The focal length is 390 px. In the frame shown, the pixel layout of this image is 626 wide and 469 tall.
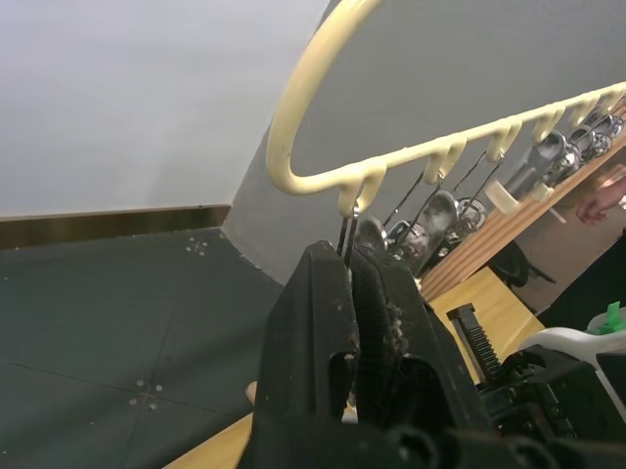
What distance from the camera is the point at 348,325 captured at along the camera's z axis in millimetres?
67

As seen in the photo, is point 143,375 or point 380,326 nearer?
point 380,326

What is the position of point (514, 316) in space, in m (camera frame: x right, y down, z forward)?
(0.274, 0.110, 0.524)

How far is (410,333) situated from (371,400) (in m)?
0.014

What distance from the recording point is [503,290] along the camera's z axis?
55.6cm

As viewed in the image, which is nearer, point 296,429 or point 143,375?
point 296,429

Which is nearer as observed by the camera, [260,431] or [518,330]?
[260,431]

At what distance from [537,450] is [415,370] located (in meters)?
0.020

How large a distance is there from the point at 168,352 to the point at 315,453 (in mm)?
986

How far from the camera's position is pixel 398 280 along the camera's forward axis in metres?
0.078

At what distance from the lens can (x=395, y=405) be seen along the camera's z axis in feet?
0.215

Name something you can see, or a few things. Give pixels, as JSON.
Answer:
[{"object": "clip", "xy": [344, 235]}]

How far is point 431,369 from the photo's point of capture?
6.2cm

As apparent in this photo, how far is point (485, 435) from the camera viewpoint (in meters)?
0.056

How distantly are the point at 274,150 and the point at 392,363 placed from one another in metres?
0.047

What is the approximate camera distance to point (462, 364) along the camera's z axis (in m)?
0.066

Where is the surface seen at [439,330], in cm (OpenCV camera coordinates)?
(2.3, 1.8, 7.1)

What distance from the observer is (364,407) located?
0.069 m
